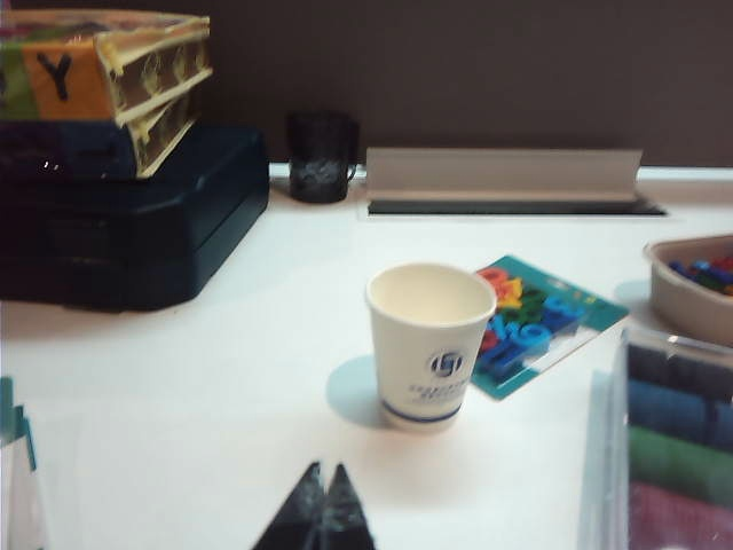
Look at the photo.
(1) Grasp planning: width of the white paper cup at (x=430, y=345)? Tell me briefly.
Solution: About 60 mm.
(2) Along whichever side is longest, how long is the white paper cup at (x=430, y=345)? Tell me briefly.
Solution: Roughly 98 mm at its longest.
(3) How far away does the white paper cup at (x=430, y=345) sit from the point where this was shot? Tell me briefly.
Solution: 276 mm from the camera.
